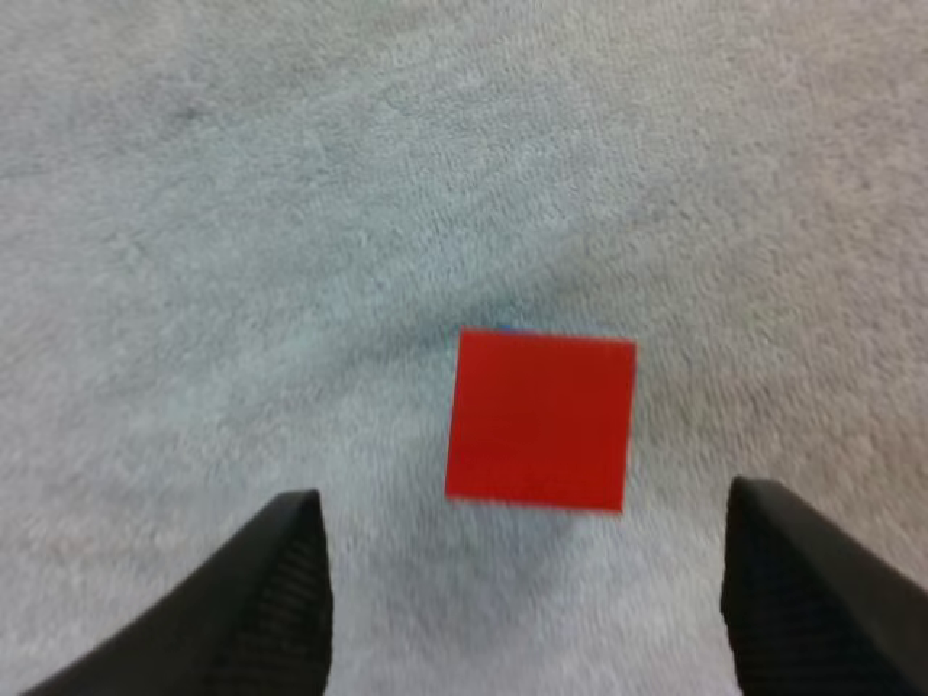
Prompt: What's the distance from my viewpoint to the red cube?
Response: The distance between the lens and the red cube is 19.9 centimetres.

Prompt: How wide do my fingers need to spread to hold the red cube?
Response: To grasp the red cube, the gripper must open about 4.0 centimetres.

